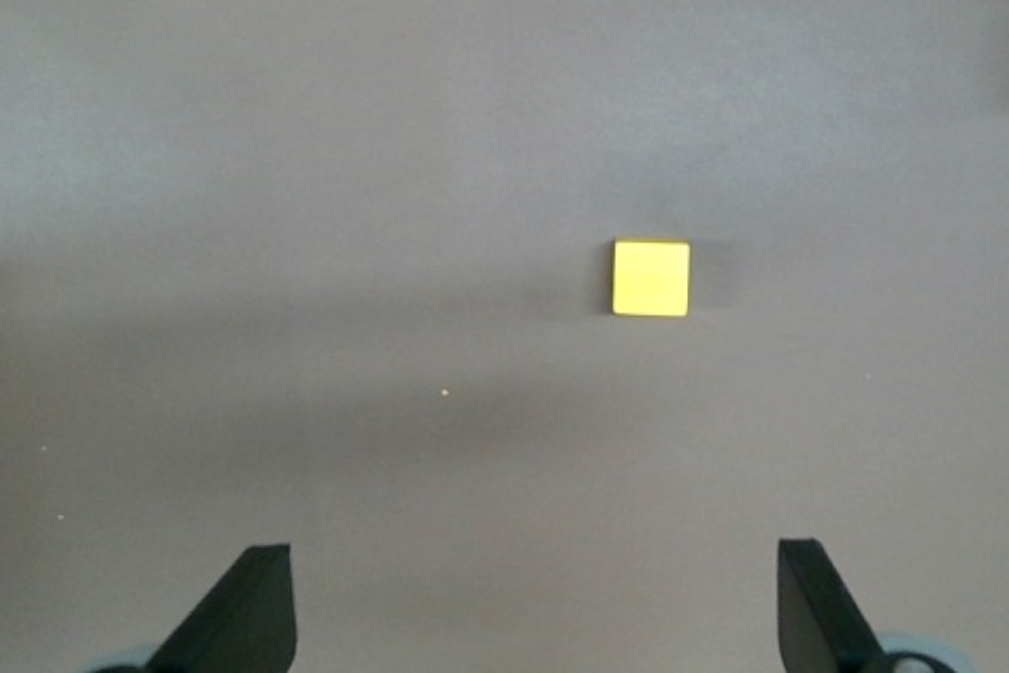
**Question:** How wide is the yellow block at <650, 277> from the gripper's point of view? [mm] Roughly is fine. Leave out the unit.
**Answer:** 51

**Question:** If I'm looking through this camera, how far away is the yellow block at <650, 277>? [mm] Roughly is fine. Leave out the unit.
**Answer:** 550

